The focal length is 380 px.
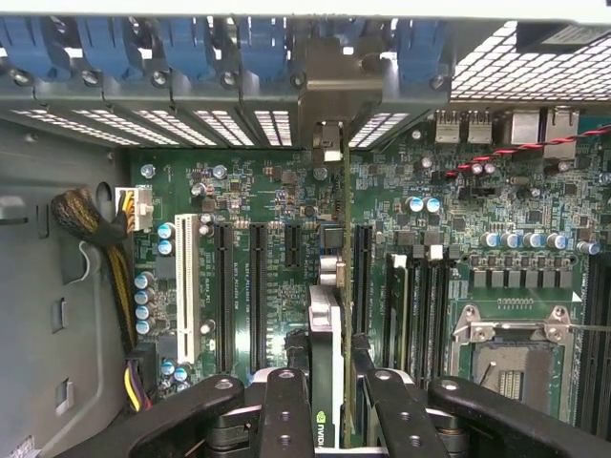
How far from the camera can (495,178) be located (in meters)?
0.220

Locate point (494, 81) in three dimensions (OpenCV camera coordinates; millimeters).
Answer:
(79, -63, 155)

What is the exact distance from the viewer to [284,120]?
139 millimetres

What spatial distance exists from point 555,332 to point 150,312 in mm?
243

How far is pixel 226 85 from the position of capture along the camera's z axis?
0.358 feet

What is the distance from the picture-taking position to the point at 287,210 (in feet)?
0.726

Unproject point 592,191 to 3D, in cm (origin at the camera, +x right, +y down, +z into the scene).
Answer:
(17.3, -2.5, 22.3)

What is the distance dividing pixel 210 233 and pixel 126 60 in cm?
12.9

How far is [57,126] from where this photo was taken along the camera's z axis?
5.73 inches

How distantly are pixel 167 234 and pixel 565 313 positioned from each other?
0.801 ft

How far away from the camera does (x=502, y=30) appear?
10.8cm

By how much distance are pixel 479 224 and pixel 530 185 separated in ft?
0.122

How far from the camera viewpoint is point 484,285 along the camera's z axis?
8.72 inches

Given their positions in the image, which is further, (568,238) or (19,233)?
(568,238)

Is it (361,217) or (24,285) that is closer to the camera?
(24,285)

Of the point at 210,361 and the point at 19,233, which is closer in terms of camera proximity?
the point at 19,233

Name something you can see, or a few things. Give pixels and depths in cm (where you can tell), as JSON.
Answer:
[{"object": "green motherboard", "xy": [258, 191], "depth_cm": 22.0}, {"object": "gpu", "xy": [325, 323]}]

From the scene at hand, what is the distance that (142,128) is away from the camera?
156 mm
